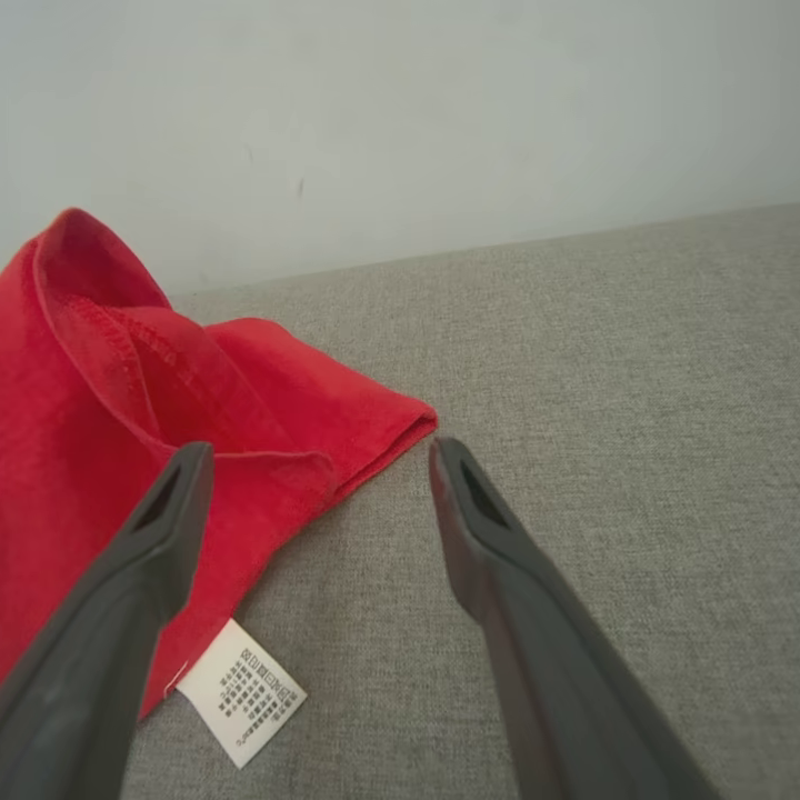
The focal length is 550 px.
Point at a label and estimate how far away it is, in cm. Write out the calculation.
Pixel: (241, 692)
Endpoints: (200, 657), (276, 734)
Size in pixels = sqrt((276 - 200)^2 + (734 - 657)^2) = 108 px
True size ≈ 3.0 cm
Distance = focal length * true size / size in pixels = 550 * 3.0 / 108 = 15.3 cm
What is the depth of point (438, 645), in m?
0.147
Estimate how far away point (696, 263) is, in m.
0.248
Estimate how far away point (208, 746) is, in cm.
14.1
